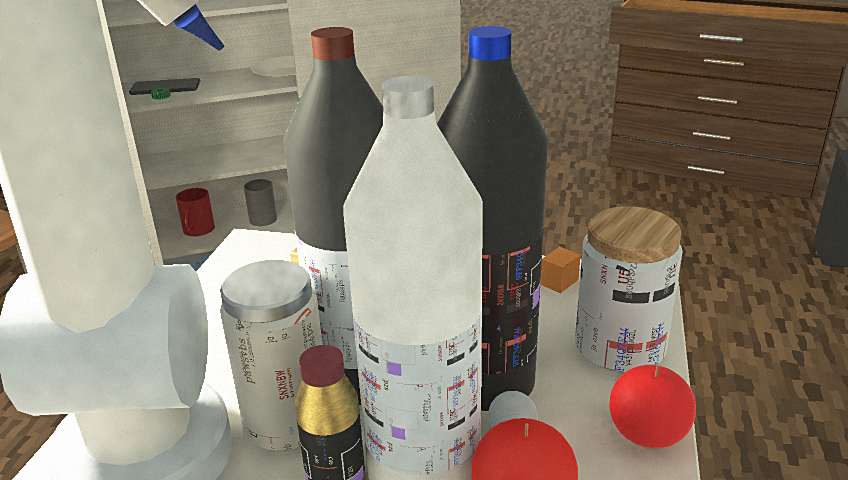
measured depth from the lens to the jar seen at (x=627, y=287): 64.4 cm
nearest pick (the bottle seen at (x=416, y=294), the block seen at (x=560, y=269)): the bottle
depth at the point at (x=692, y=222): 226.2 cm
